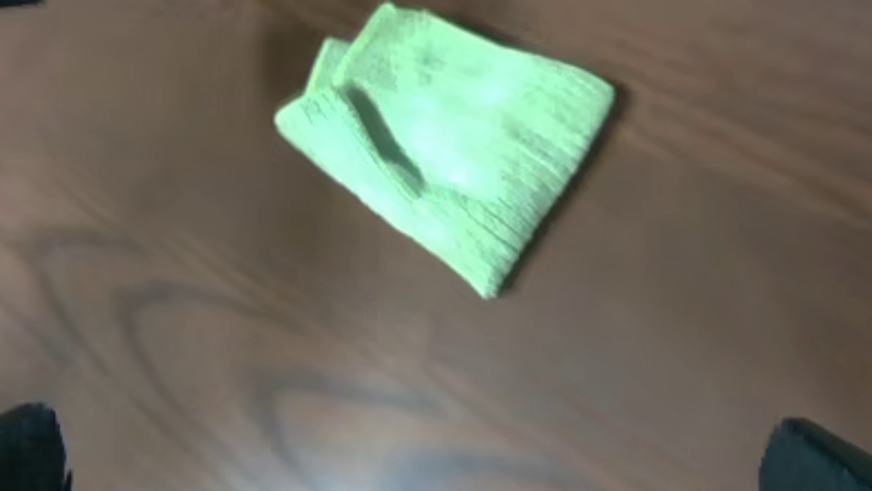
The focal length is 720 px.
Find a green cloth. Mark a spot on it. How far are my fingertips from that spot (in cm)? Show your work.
Where the fingertips would meet: pixel (404, 470), depth ≈ 9.5 cm
Green cloth: pixel (444, 121), depth ≈ 39.6 cm
Ahead = object depth - fingertip depth = 39.6 - 9.5 = 30.1 cm
Right of the fingertips ≈ 2.1 cm
Down from the fingertips ≈ -8.1 cm
Distance = √(ahead² + right² + down²) = √(30.1² + 2.1² + (-8.1)²) = 31.2 cm
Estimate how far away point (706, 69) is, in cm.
42.0
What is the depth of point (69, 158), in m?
0.511
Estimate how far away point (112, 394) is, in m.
0.433
